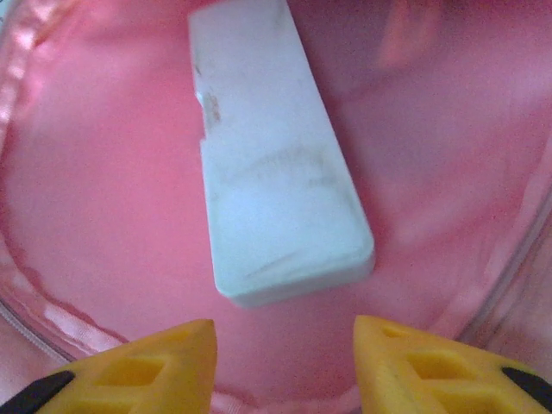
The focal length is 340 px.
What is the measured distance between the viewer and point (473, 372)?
62mm

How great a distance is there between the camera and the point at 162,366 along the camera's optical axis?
68 mm

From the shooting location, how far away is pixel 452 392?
5.7 centimetres

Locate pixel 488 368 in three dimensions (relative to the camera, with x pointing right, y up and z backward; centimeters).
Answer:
(3.9, -2.9, -6.2)

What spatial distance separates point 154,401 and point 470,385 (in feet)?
0.175

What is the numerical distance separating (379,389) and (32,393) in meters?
0.065

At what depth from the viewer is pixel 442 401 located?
0.187 feet

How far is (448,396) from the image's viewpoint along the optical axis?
57 mm

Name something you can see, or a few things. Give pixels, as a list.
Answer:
- flat case (276, 172)

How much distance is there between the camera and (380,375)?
2.71 inches

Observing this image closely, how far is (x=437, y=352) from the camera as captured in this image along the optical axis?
70 millimetres

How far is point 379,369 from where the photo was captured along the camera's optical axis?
0.069 m

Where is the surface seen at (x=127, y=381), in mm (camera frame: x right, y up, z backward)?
(-32, -36, -72)
